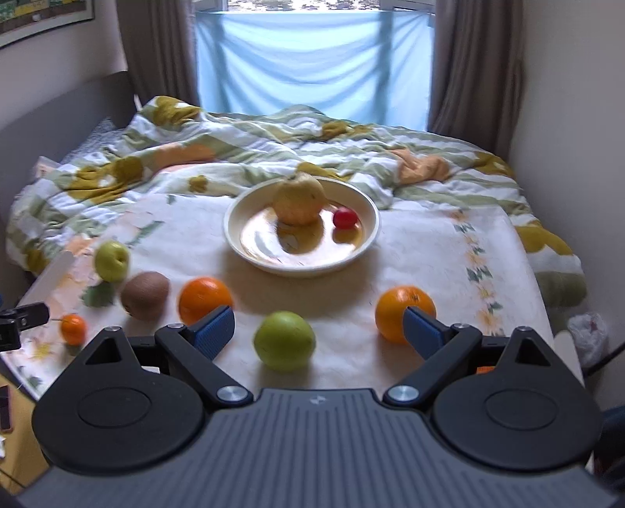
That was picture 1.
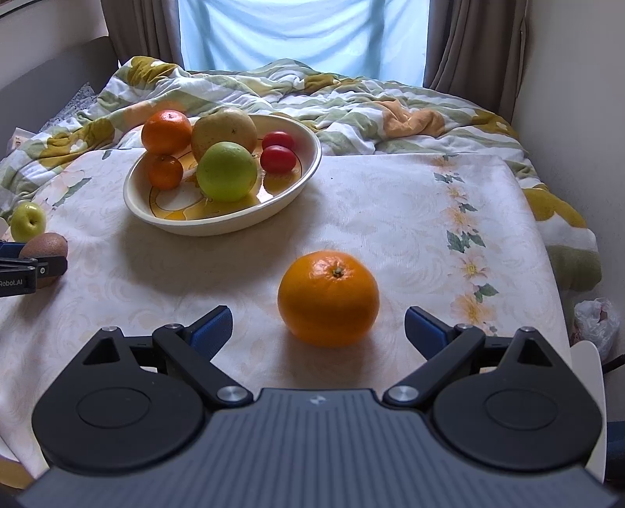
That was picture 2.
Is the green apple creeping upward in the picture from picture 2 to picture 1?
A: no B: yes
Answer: A
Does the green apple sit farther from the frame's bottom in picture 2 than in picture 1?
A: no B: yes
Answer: B
